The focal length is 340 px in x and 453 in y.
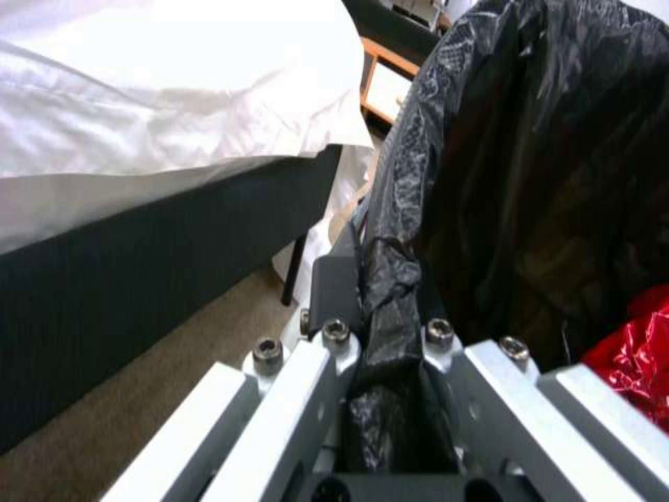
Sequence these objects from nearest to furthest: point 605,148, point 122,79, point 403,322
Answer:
point 403,322 → point 605,148 → point 122,79

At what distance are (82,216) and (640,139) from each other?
1.337 feet

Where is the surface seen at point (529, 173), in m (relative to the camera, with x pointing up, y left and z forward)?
(0.031, -0.106, 0.184)

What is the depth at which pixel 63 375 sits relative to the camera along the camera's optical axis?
0.35m

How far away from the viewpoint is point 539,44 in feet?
0.49

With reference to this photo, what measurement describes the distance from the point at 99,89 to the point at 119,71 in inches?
0.73

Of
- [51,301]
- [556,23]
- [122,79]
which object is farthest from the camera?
[51,301]

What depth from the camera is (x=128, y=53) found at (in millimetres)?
250

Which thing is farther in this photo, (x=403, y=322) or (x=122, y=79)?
(x=122, y=79)

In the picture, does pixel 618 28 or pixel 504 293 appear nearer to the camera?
pixel 618 28

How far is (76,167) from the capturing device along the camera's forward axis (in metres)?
0.24

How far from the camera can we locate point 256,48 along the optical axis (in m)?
0.38

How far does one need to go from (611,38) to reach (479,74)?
65mm

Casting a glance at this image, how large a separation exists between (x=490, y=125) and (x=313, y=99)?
0.39m

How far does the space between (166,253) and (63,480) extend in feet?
1.02

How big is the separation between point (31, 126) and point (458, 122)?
9.94 inches

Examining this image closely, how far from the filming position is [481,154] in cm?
17.5

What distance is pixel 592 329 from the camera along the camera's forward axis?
0.21m

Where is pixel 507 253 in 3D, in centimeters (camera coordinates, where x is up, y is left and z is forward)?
(-0.2, -10.5, 20.5)

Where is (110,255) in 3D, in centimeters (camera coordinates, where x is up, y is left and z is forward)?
(-0.5, 23.2, 34.7)

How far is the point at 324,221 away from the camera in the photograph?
826 mm

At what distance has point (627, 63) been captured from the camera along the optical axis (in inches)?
6.13

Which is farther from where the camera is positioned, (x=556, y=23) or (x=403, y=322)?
(x=556, y=23)
